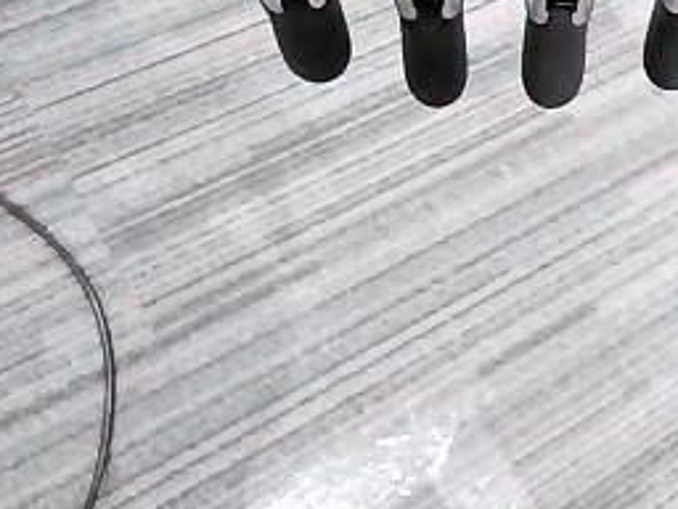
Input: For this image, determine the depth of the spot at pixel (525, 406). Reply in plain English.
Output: Estimated at 56.3 cm.
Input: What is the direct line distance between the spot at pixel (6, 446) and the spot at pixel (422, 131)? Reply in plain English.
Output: My estimate is 35.2 cm.
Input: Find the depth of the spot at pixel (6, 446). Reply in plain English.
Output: 56.1 cm or so.
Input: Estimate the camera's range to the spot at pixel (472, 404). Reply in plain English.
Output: I'd estimate 56.5 cm.
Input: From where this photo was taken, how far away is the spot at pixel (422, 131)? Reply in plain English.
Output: Maybe 62.5 cm.
